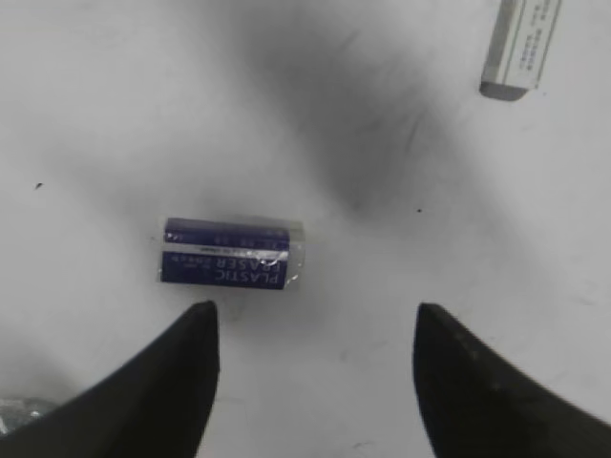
How much do the fingers need to go left or right to get in line with the blue-sleeved eraser at (227,254)? (Unit: millimeters) Roughly is fine. 30 mm left.
How far is the grey eraser at (520,48) from where the picture was taken? (Unit: millimeters) Roughly is fine. Approx. 156 mm.
how much do i slide the jaws over and up or down so they're lined up on the grey eraser at (520,48)
(Unit: millimeters) Roughly is fine. 68 mm right, 67 mm up.
